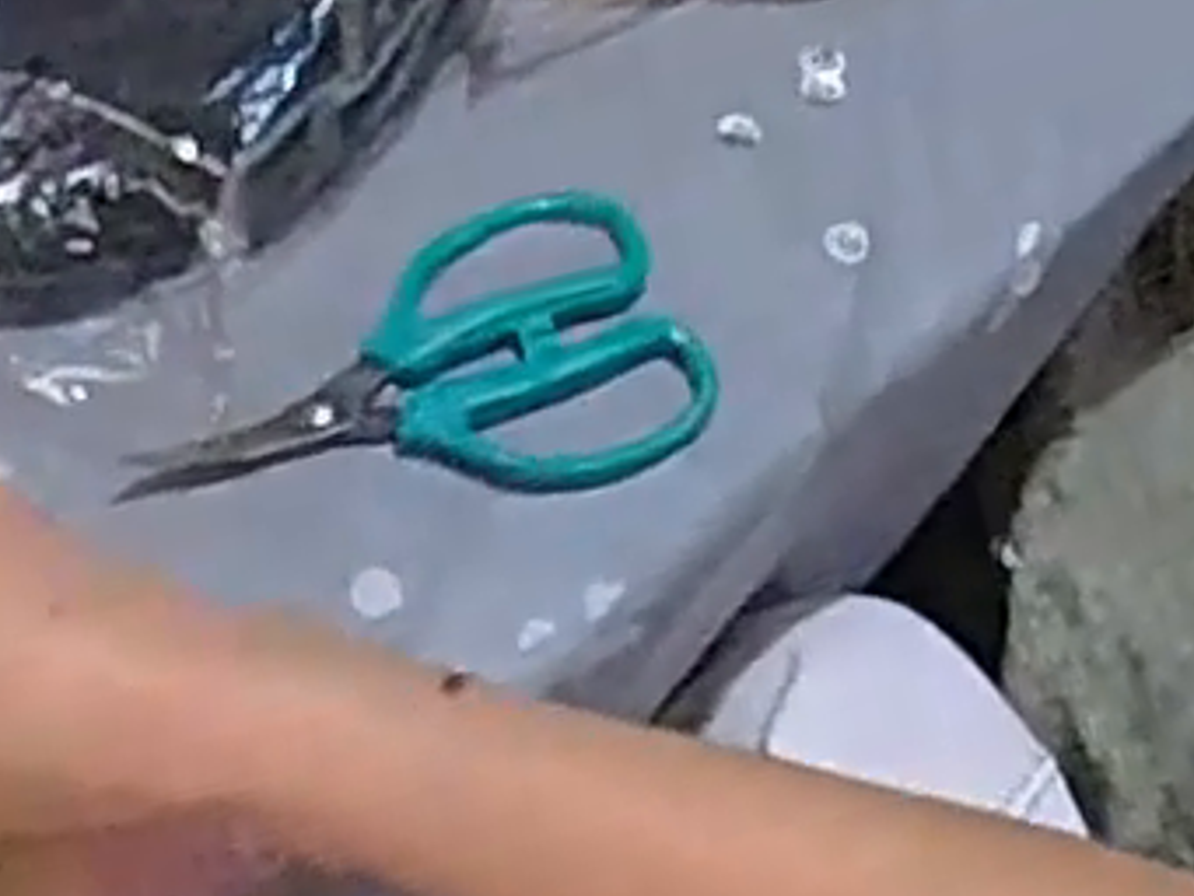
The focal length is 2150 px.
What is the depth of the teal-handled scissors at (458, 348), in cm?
56.5
